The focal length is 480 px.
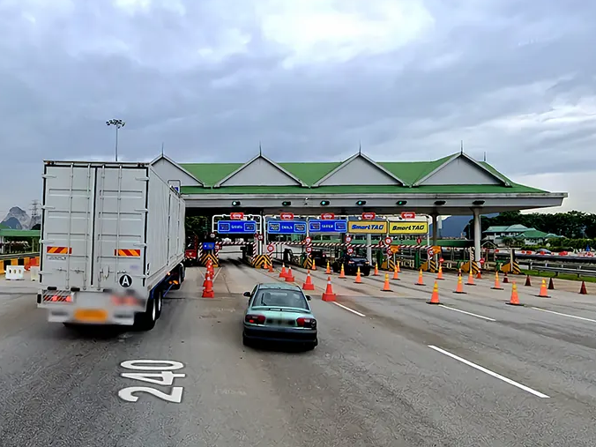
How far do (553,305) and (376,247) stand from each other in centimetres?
2962

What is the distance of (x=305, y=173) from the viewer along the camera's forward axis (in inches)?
1897

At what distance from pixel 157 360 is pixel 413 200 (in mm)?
33435

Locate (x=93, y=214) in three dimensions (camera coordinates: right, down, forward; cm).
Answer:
(-411, -18, 956)

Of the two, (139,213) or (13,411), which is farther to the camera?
(139,213)

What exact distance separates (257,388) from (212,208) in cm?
3554

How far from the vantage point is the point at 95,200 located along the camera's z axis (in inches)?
378

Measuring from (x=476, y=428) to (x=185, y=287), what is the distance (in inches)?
693

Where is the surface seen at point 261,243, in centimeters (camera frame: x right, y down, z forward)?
(-323, 179, 4218)

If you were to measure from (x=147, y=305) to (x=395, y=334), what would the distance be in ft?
18.6

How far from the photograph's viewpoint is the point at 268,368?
7777 mm

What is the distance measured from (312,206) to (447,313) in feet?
84.8

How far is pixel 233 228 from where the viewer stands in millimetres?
36846

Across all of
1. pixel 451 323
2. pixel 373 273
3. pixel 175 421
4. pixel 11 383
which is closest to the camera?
pixel 175 421

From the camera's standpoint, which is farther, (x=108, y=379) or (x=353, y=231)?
(x=353, y=231)

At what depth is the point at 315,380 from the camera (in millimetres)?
7189

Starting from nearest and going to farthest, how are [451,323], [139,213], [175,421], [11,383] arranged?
1. [175,421]
2. [11,383]
3. [139,213]
4. [451,323]

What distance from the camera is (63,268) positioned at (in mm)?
9444

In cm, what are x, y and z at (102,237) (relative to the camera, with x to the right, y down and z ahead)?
(-394, 29, 962)

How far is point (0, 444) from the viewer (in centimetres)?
457

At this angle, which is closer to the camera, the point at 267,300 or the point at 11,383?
the point at 11,383

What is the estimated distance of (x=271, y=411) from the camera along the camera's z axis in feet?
18.9

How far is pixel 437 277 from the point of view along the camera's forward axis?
32732 mm
